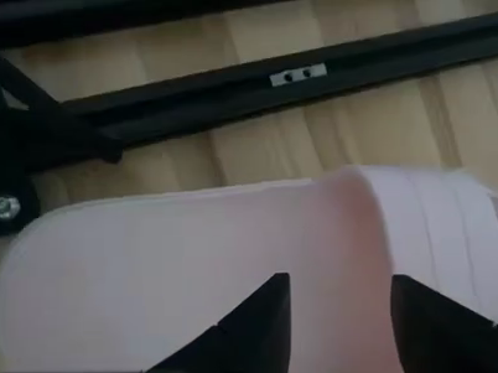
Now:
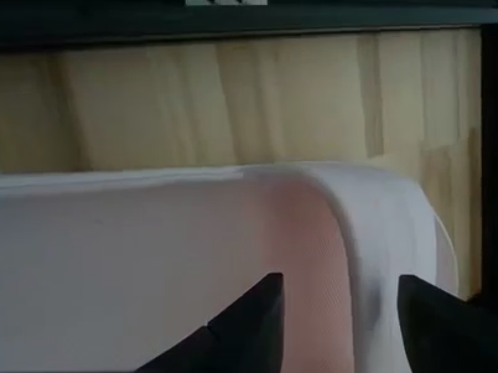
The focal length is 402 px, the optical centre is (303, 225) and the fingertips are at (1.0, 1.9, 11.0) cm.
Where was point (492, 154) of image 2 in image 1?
out of view
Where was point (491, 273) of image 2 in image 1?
out of view
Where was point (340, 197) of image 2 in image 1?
[378, 194]
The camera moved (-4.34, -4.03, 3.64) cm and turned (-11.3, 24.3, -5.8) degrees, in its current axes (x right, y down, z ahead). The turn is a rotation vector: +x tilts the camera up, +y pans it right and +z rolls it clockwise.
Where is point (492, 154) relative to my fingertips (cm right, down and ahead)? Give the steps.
Match in image 1: out of view, so can't triangulate
Depth ≈ 25.6 cm
Right of the camera = (x - centre x) · depth / focal length = (492 - 303) · 25.6 / 402 = 12.0 cm
Down from the camera = (y - centre y) · depth / focal length = (154 - 225) · 25.6 / 402 = -4.5 cm
From the fingertips = (right, down, depth) - fingertips = (12.0, -4.5, 25.6) - (1.0, 1.9, 11.0) = (11.0, -6.4, 14.6) cm
Between the fingers? no
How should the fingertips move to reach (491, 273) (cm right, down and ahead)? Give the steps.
Match in image 1: out of view, so can't triangulate
Depth ≈ 28.3 cm
Right of the camera = (x - centre x) · depth / focal length = (491 - 303) · 28.3 / 402 = 13.2 cm
Down from the camera = (y - centre y) · depth / focal length = (273 - 225) · 28.3 / 402 = 3.4 cm
From the fingertips = (right, down, depth) - fingertips = (13.2, 3.4, 28.3) - (1.0, 1.9, 11.0) = (12.2, 1.5, 17.3) cm
Between the fingers? no
